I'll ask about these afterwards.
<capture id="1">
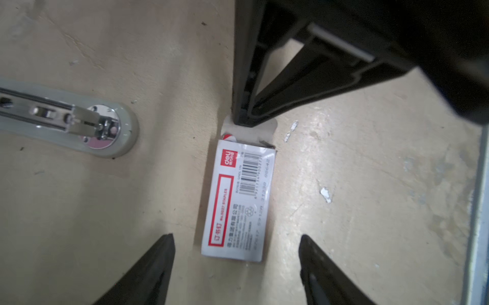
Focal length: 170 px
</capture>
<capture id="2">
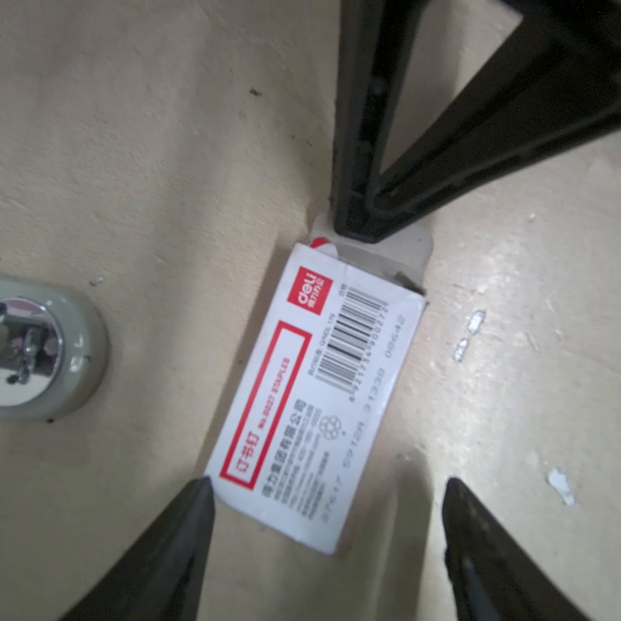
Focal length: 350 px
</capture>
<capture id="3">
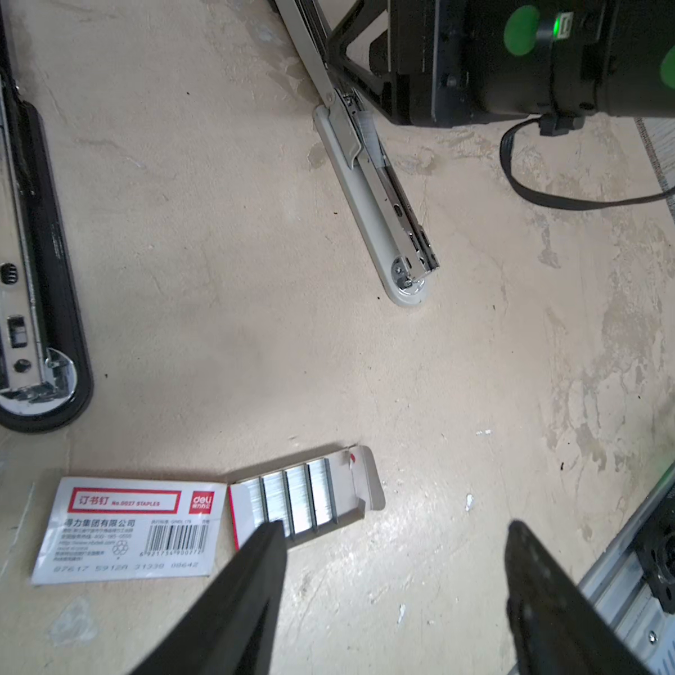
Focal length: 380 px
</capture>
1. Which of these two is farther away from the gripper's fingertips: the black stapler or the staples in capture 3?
black stapler
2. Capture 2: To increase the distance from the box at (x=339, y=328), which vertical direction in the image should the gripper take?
down
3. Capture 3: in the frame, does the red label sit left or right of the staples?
left
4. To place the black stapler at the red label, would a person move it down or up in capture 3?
down
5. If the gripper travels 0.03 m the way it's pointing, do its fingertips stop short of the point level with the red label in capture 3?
Yes
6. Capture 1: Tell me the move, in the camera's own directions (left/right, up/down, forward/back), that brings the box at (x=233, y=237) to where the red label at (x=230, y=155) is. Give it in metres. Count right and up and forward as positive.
[-0.002, 0.049, 0.004]
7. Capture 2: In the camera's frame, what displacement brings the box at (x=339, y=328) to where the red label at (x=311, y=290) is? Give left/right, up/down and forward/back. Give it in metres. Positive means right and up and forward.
[-0.008, 0.010, 0.000]
